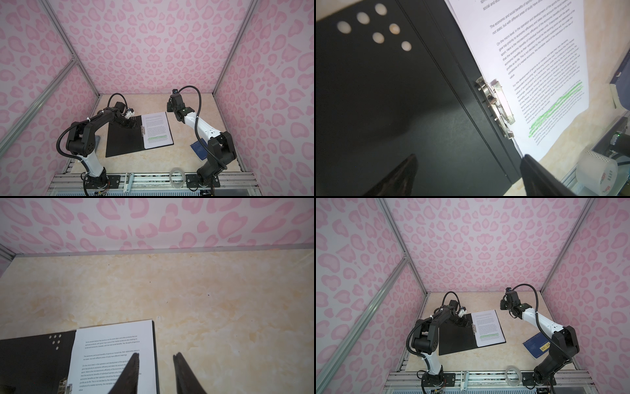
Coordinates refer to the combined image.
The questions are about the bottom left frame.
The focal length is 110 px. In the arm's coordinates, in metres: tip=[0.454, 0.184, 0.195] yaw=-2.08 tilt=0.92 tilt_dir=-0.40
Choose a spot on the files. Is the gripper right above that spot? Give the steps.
Files: pixel (110, 347)
Where the gripper would land: (166, 354)
Gap right in the image ≈ -0.140 m
Gap up in the image ≈ 0.017 m
Image right, in the arm's axes = (cos(yaw), sin(yaw)) = (cos(-2.08), sin(-2.08)) = (-0.487, -0.873)
Image up, in the arm's axes = (-sin(yaw), cos(yaw)) = (0.873, -0.487)
Move = gap right · image right + gap up · image up = -0.140 · (-0.487, -0.873) + 0.017 · (0.873, -0.487) = (0.083, 0.114) m
Goal = tip + move = (0.454, 0.184) + (0.083, 0.114) = (0.537, 0.298) m
Distance to move = √(0.083² + 0.114²) = 0.141 m
Lined up (within 0.02 m)? 0.141 ≥ 0.02, so no
